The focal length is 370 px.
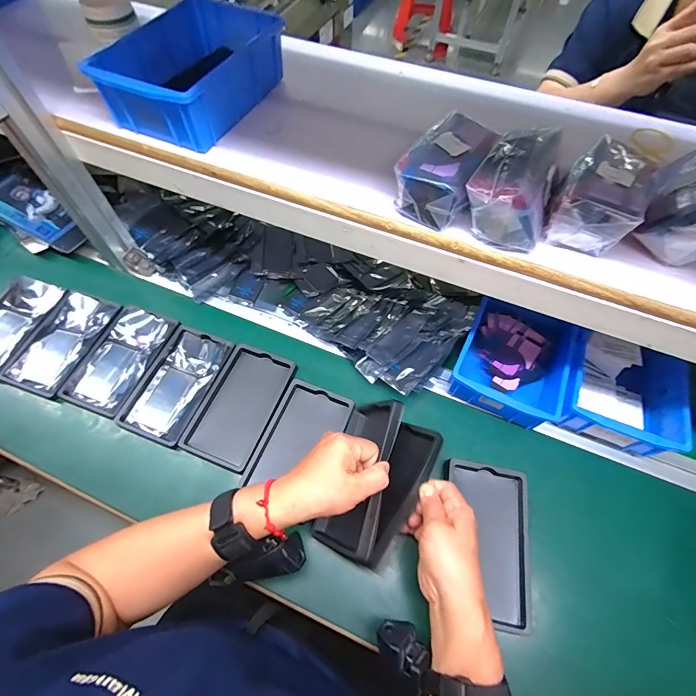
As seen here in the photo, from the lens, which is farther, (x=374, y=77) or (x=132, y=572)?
(x=374, y=77)

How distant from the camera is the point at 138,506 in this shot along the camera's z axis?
1.440 ft

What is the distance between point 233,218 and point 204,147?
228 millimetres

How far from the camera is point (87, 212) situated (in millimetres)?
511

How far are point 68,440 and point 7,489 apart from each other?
929mm

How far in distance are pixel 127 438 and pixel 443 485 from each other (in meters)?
0.40

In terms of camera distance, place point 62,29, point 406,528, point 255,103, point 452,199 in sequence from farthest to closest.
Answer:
point 62,29 → point 255,103 → point 406,528 → point 452,199

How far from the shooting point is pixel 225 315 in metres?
0.58

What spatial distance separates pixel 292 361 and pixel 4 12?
68.0 centimetres

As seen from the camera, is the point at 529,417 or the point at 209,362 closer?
the point at 529,417

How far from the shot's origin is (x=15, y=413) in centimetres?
49.6

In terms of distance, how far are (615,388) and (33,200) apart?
0.95 metres

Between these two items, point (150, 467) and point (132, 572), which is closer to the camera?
point (132, 572)

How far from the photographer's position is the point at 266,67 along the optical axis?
0.43 m

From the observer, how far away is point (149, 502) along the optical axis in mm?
442

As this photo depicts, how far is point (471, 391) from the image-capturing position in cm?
48.6

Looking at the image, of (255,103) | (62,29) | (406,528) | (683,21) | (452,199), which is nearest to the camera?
(452,199)

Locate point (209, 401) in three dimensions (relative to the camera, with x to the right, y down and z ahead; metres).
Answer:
(-0.185, 0.071, 0.497)

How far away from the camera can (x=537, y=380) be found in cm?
51.2

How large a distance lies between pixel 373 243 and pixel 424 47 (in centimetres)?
253.5

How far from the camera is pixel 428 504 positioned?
1.243 feet

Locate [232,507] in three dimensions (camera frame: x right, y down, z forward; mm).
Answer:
(-106, 146, 341)

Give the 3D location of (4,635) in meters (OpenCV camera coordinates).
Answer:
(-0.209, 0.174, 0.227)
